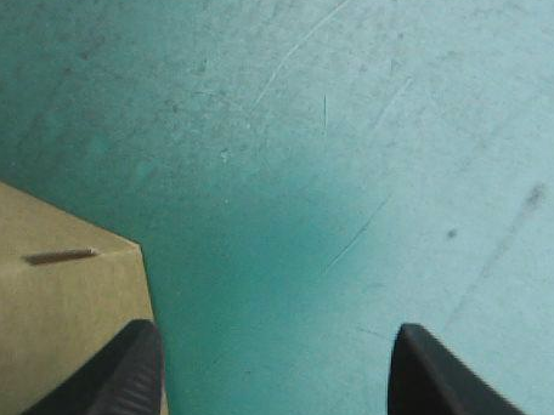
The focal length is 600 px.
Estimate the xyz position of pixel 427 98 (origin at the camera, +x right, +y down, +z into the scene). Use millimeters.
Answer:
(63, -46, 253)

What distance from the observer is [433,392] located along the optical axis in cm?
9.4

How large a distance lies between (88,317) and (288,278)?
102 millimetres

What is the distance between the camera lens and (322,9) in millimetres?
251

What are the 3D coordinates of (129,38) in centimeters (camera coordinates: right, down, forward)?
(-6.2, -7.1, 25.2)

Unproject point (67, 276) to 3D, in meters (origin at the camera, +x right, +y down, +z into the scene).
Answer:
(-0.059, 0.019, 0.168)

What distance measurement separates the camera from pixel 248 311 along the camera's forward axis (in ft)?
0.857

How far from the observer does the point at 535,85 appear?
251 millimetres

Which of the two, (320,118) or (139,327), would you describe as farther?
(320,118)

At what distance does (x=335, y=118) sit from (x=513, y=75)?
0.075 meters

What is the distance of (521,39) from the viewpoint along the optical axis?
0.250 metres

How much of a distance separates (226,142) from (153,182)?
36mm

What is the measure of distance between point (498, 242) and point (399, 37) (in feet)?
0.315

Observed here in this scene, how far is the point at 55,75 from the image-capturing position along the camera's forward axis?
0.254 m

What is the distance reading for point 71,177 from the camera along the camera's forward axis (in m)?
0.257

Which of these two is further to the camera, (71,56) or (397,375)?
(71,56)

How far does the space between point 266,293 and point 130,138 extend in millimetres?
88

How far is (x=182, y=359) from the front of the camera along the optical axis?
26.3 cm

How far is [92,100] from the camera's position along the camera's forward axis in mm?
255

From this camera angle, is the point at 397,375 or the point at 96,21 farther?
the point at 96,21

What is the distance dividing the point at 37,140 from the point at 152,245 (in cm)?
6.7
